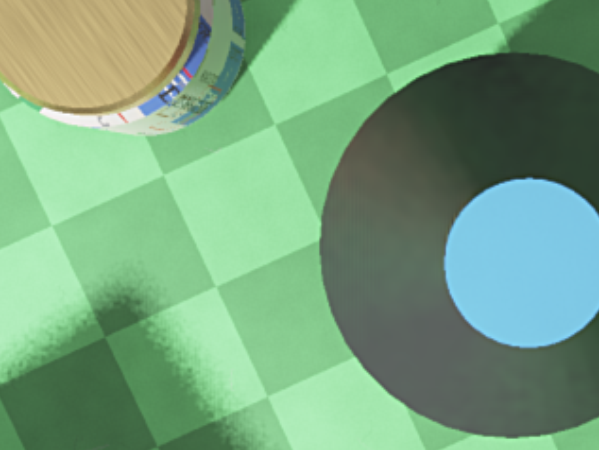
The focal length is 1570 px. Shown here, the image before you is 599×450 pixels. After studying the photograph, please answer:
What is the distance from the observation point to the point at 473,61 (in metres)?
0.353

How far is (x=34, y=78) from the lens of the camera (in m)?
0.497

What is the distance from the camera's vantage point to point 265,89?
0.594 m

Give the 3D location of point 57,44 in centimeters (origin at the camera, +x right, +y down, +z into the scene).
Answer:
(-7.2, -5.4, 49.6)

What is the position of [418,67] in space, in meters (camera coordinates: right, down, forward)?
(0.044, -0.059, 0.589)

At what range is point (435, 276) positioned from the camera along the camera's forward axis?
1.011ft

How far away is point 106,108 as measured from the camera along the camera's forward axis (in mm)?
496

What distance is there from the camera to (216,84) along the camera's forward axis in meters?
0.558

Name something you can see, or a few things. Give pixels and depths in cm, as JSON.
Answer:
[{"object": "jar", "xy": [104, 12], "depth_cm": 49.4}, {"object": "bottle", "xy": [513, 244], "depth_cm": 27.8}]

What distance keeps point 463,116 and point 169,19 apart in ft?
0.595

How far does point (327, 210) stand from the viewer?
35.7 cm

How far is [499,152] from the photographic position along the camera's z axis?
313 millimetres
